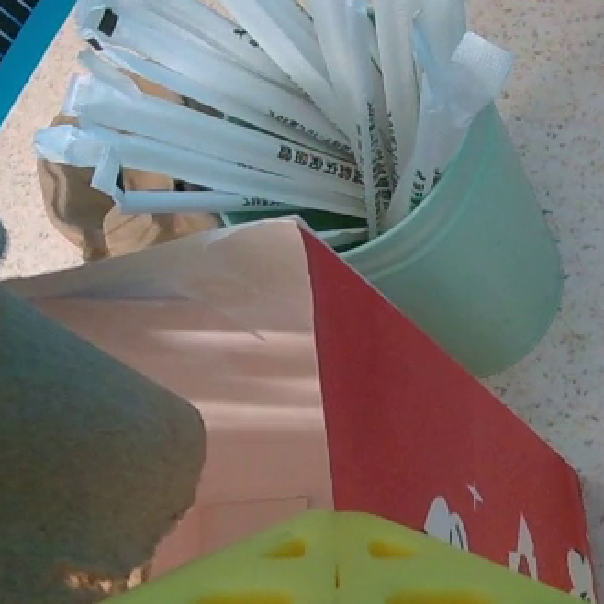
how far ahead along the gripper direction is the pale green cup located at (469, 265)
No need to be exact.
18 centimeters

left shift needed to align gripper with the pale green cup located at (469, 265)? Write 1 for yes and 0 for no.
0

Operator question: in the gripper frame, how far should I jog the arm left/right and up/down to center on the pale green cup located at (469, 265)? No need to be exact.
right by 5 centimeters / down by 4 centimeters

